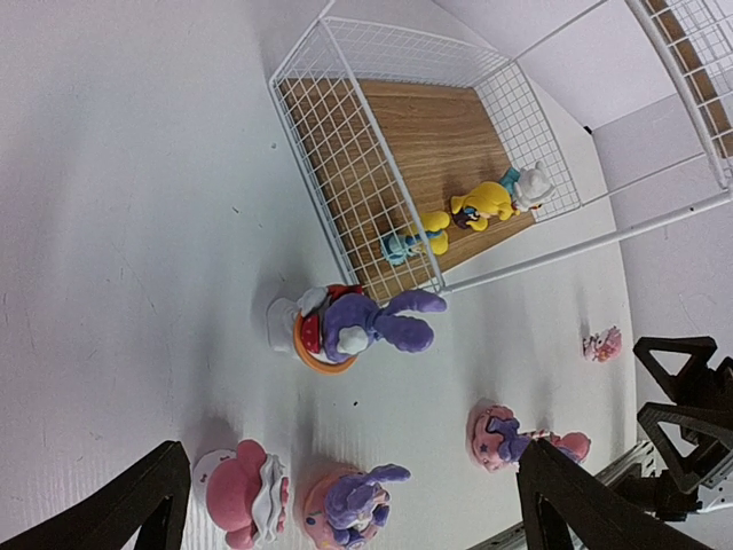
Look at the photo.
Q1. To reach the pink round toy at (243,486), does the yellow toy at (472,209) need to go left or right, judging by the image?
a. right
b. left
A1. b

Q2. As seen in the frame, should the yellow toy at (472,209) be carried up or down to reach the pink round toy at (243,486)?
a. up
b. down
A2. b

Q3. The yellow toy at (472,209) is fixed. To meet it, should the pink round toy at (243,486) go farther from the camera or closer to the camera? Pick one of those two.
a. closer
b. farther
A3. b

